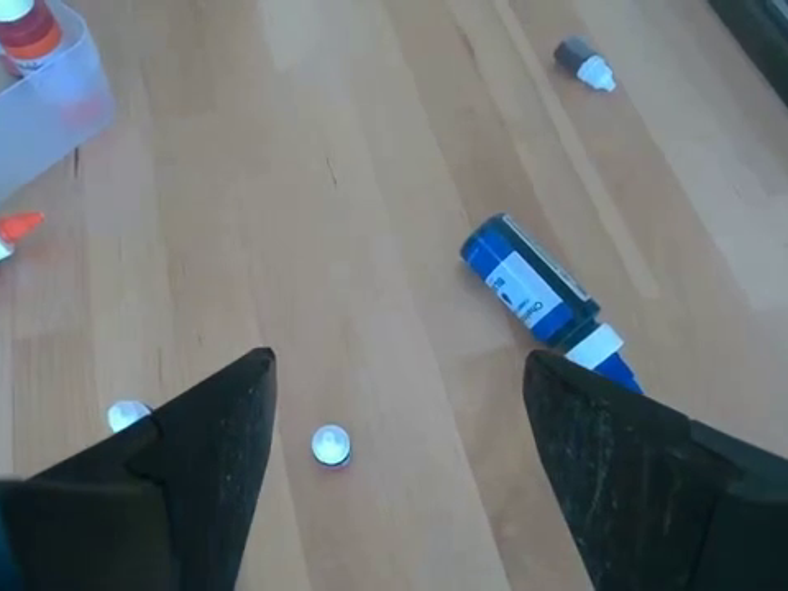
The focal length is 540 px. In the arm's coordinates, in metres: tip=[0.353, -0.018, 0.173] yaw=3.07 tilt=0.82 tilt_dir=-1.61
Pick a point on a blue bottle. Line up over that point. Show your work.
Blue bottle: at (534, 299)
Spot straight below the gripper: (379, 492)
Gap right in the image ≈ 0.084 m
Gap up in the image ≈ 0.092 m
Image right, in the arm's axes = (cos(yaw), sin(yaw)) = (cos(3.07), sin(3.07)) = (-0.997, 0.072)
Image up, in the arm's axes = (-sin(yaw), cos(yaw)) = (-0.072, -0.997)
Move = gap right · image right + gap up · image up = 0.084 · (-0.997, 0.072) + 0.092 · (-0.072, -0.997) = (-0.090, -0.086) m
Goal = tip + move = (0.353, -0.018) + (-0.090, -0.086) = (0.263, -0.104) m
Length of the move = √((-0.090)² + (-0.086)²) = 0.124 m
Lined up already (within 0.02 m)? 0.124 ≥ 0.02, so no
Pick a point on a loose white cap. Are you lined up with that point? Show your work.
Loose white cap: at (330, 442)
Spot straight below the gripper: (379, 492)
Gap right in the image ≈ -0.022 m
Gap up in the image ≈ 0.018 m
Image right, in the arm's axes = (cos(yaw), sin(yaw)) = (cos(3.07), sin(3.07)) = (-0.997, 0.072)
Image up, in the arm's axes = (-sin(yaw), cos(yaw)) = (-0.072, -0.997)
Move = gap right · image right + gap up · image up = -0.022 · (-0.997, 0.072) + 0.018 · (-0.072, -0.997) = (0.021, -0.020) m
Goal = tip + move = (0.353, -0.018) + (0.021, -0.020) = (0.374, -0.038) m
Length of the move = √(0.021² + (-0.020)²) = 0.029 m
Lined up (within 0.02 m)? 0.029 ≥ 0.02, so no
